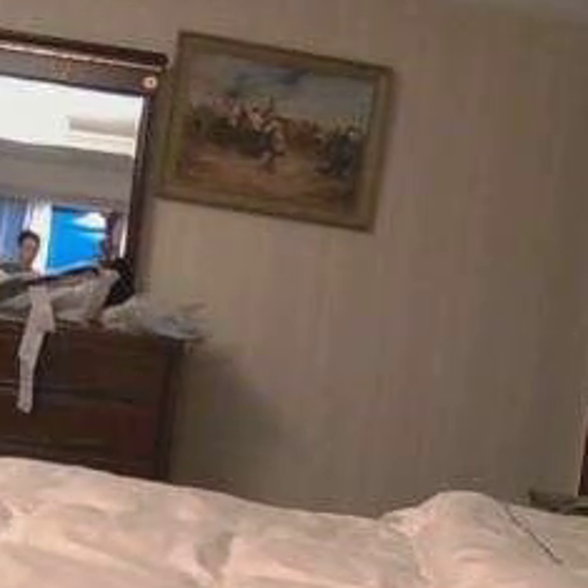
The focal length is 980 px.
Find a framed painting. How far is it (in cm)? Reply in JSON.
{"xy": [278, 128], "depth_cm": 371.5}
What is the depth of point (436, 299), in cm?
382.9
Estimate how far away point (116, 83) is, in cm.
361.1
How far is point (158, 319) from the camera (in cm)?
324.8
